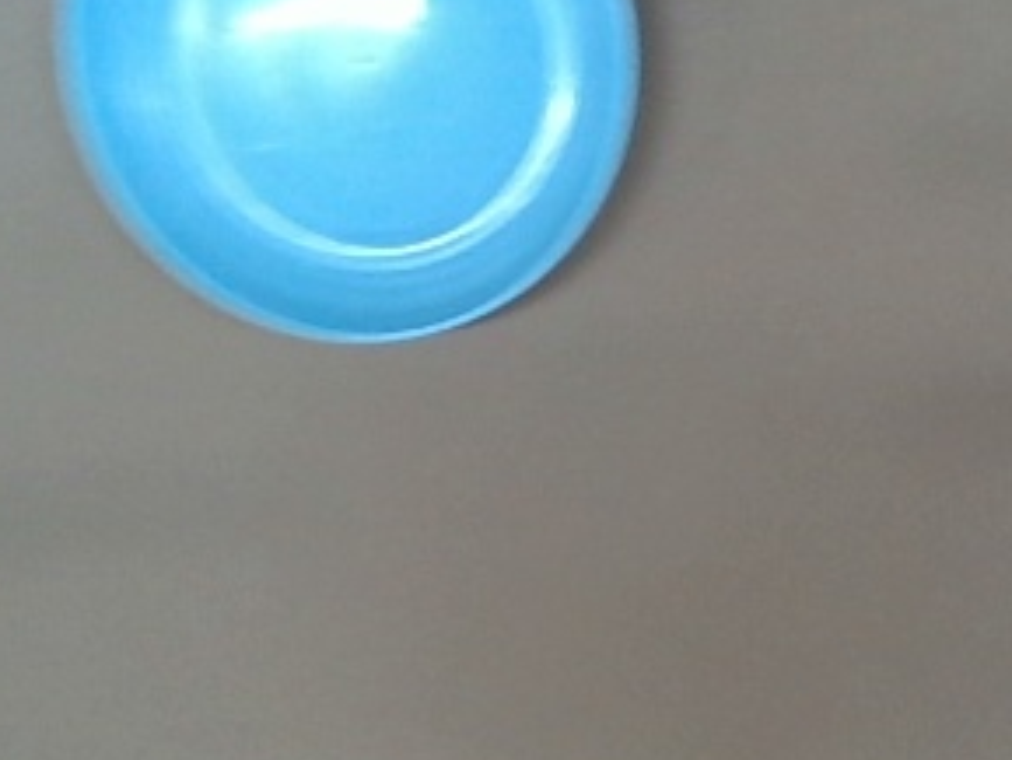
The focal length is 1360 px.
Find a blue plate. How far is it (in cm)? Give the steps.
Pixel: (351, 12)
Opposite edges: (61, 47), (635, 47)
Size in the image = 635 - 61 = 574 px
Real size ≈ 20.1 cm
Depth = focal length × real size / size in the image = 1360 × 20.1 / 574 = 47.6 cm
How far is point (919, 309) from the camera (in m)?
0.52
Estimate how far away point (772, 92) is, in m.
0.50
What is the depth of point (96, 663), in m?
0.57
